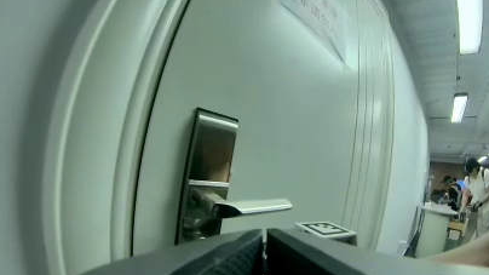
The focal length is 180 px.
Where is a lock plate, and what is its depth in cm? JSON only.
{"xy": [211, 172], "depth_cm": 26.0}
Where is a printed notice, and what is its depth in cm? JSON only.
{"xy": [309, 1], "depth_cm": 42.3}
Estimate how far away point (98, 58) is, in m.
0.159
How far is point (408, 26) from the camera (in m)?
1.362
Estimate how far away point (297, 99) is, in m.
0.390
